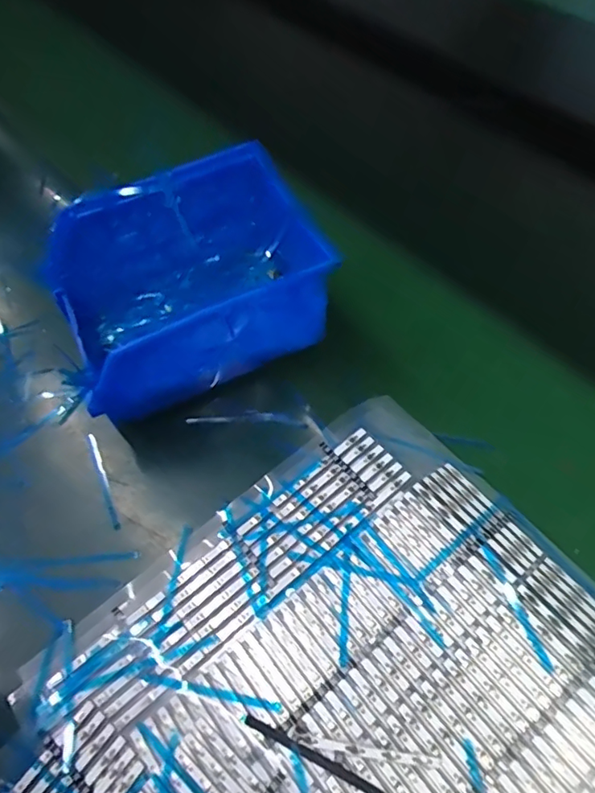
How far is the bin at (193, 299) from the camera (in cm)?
31.1
